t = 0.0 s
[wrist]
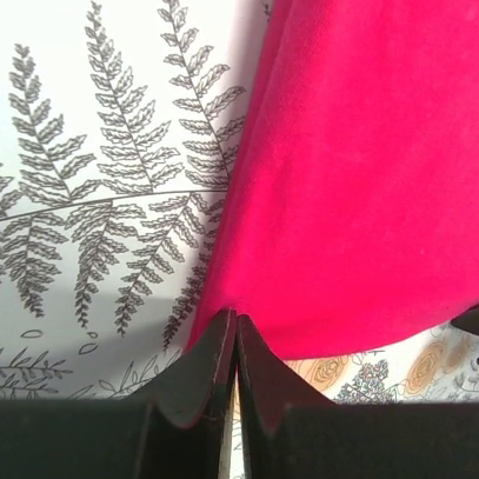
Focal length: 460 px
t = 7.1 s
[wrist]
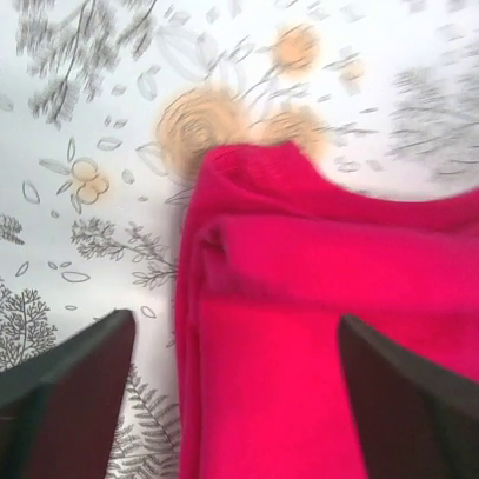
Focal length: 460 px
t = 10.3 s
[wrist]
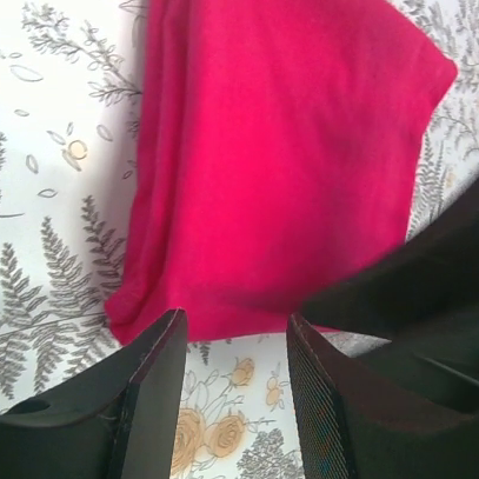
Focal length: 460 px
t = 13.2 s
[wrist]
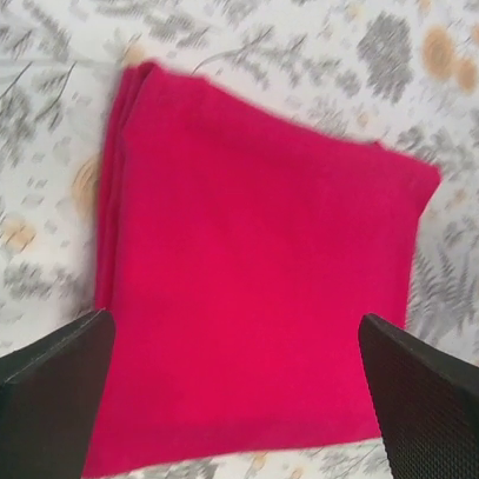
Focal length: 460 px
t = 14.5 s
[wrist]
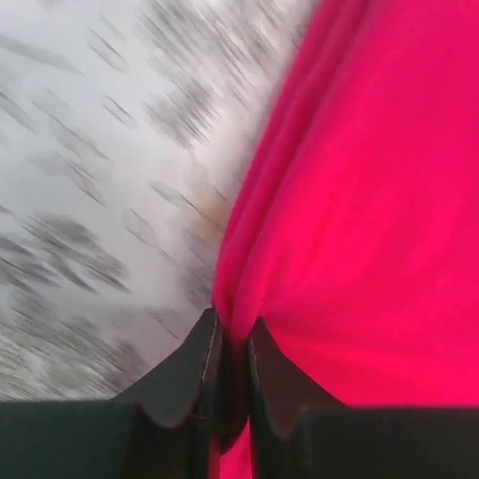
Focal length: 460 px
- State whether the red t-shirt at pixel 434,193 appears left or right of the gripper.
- right
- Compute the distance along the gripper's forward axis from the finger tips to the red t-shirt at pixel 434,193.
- 2.3 centimeters
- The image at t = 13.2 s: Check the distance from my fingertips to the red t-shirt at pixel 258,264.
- 12.5 centimeters
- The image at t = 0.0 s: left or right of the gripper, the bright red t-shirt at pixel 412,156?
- right
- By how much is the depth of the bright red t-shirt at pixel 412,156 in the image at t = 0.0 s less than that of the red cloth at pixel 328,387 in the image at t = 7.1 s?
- 3.2 centimeters
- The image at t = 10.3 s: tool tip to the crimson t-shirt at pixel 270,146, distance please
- 10.7 centimeters
